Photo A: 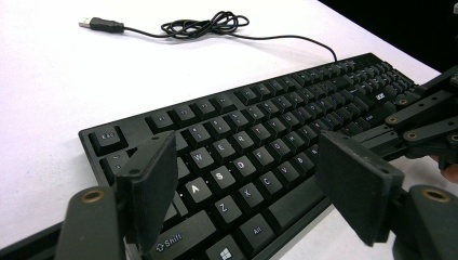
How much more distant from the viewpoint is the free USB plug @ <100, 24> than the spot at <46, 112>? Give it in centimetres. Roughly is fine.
8 centimeters
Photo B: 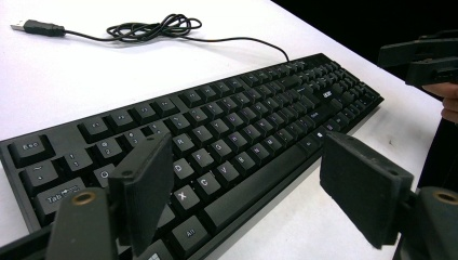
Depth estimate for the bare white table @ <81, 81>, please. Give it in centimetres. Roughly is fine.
22 centimeters
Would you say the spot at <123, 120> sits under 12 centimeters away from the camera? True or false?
false
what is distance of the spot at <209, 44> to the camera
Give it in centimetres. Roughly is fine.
34 centimeters
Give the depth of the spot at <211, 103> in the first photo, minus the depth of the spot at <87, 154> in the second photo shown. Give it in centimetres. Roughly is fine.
5 centimeters
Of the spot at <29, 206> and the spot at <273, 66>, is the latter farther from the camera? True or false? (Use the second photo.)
true
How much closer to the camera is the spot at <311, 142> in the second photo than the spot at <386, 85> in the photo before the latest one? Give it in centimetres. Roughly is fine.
9 centimeters
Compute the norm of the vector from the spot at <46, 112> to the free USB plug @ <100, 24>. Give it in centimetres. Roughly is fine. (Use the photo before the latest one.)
13 centimeters
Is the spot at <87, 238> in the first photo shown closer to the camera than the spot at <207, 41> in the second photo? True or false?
true
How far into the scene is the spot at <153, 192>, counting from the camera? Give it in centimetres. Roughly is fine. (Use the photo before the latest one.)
7 centimeters
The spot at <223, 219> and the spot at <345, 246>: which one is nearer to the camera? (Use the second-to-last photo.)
the spot at <223, 219>
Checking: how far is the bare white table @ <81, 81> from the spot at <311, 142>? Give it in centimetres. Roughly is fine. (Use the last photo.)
22 centimeters
